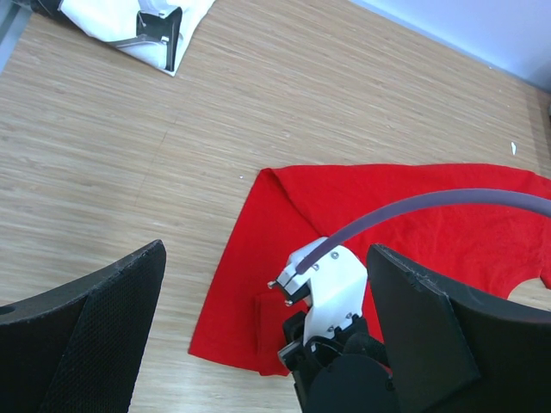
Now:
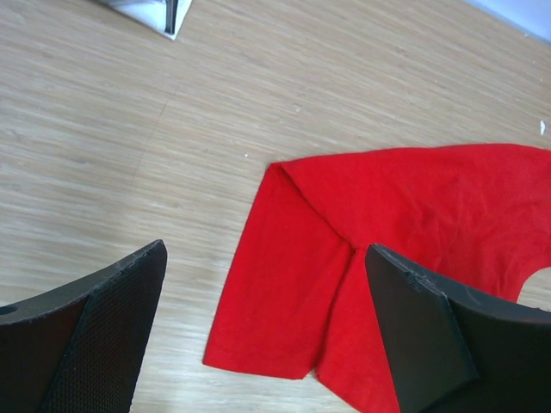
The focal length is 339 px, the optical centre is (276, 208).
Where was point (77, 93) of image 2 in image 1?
[85, 123]
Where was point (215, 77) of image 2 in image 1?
[211, 108]
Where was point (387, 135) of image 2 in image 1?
[371, 157]
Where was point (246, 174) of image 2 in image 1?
[241, 194]
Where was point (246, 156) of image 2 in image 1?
[241, 177]
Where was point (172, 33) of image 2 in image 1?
[172, 70]
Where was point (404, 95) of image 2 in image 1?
[384, 121]
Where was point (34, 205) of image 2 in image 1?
[44, 225]
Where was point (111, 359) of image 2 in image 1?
on the gripper
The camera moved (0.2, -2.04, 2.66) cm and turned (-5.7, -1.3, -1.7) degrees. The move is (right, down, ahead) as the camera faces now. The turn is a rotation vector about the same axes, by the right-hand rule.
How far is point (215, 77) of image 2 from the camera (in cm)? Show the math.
Same point in image 1: (211, 108)
Lens distortion: small
With the camera's turn undone = (211, 108) rotated by (5.7, 1.3, 1.7) degrees = (220, 69)
Disparity in y = 69 − 77 = -8 px, too small to triangulate
Depth ≈ 40.2 cm
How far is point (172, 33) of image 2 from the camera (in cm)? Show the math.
Same point in image 1: (172, 70)
Lens distortion: small
With the camera's turn undone = (172, 70) rotated by (5.7, 1.3, 1.7) degrees = (180, 27)
Disparity in x = 180 − 172 = 8 px, too small to triangulate
Depth ≈ 38.6 cm
